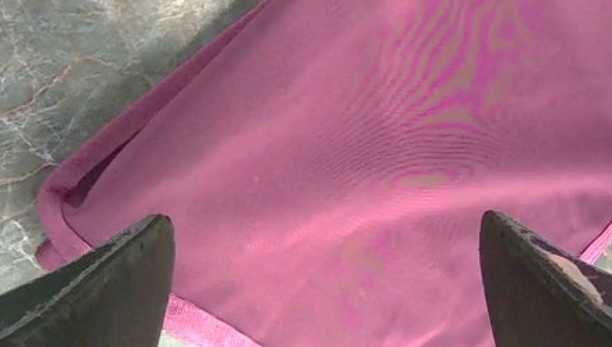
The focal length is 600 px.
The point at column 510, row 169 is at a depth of 10.6 in.
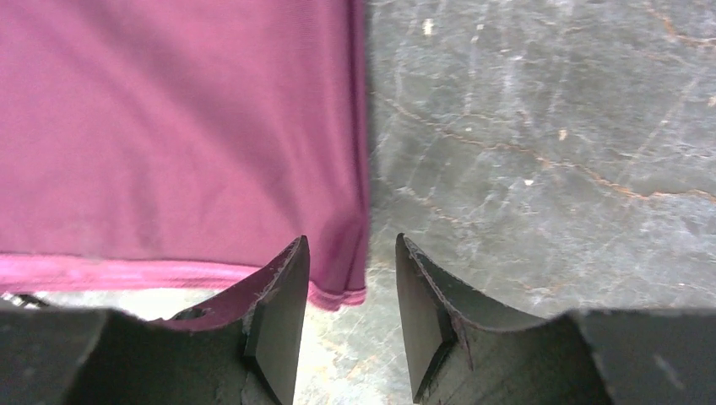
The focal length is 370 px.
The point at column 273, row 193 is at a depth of 6.9 in.
